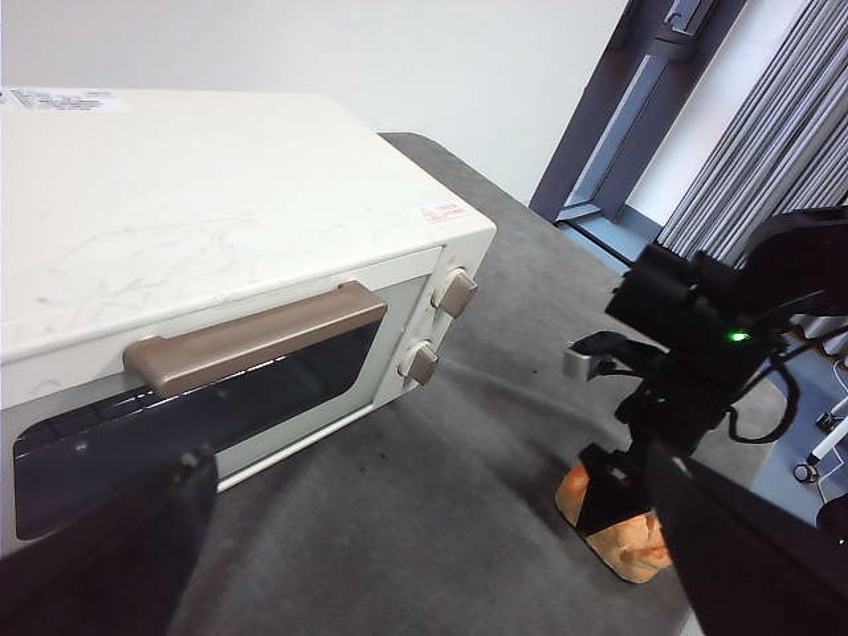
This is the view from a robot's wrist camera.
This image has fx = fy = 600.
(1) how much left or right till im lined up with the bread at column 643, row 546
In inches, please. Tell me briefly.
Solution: 6.5 inches right, approximately.
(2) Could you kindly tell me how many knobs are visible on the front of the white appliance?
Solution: Two knobs.
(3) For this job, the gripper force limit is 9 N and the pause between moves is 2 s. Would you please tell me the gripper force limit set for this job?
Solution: The gripper force limit is 9 N.
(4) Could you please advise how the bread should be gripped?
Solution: Gently, to avoid squashing it.
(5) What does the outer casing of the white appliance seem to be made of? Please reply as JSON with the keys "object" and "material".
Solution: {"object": "white appliance casing", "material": "painted metal"}
